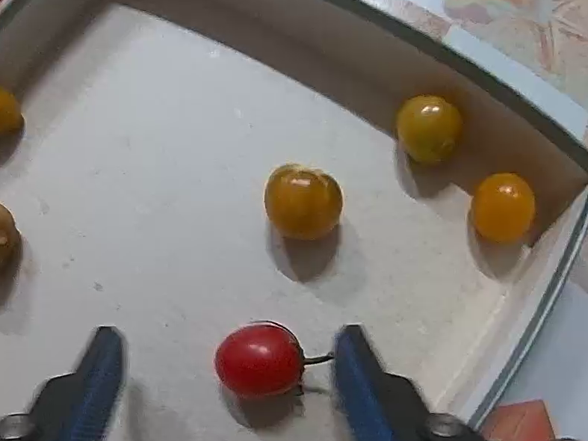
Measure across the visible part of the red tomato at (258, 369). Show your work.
Actual size ≈ 2.4 cm
Endpoints: (233, 396), (293, 332)
Size in the image = √((293 - 233)² + (396 - 332)²) = 88 px
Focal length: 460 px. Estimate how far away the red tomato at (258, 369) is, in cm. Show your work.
Distance = focal length × actual size / size in the image = 460 × 2.4 / 88 = 12.5 cm
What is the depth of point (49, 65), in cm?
18.4
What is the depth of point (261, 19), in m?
0.16
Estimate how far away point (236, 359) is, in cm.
11.7
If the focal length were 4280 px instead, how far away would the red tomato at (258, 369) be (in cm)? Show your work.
Distance = focal length × actual size / size in the image = 4280 × 2.4 / 88 = 116.7 cm
